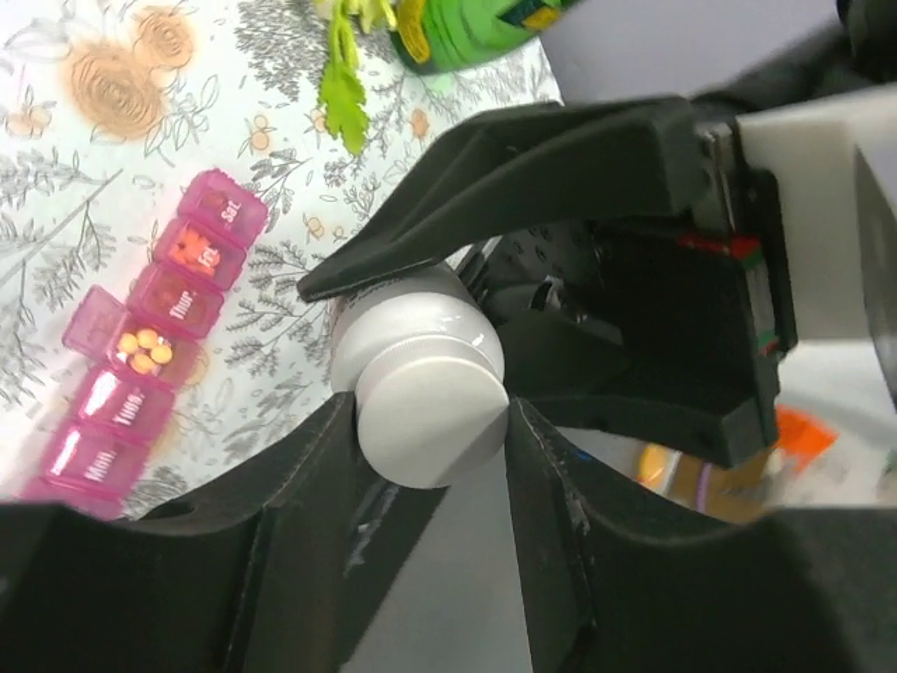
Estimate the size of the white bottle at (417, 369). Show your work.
True span ≈ 5.8 cm
Opposite edges: (384, 282), (458, 475)
Span in the image = √((458 − 384)² + (475 − 282)²) = 207 px
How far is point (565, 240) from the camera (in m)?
0.176
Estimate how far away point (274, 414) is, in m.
0.348
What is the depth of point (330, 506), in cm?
10.9
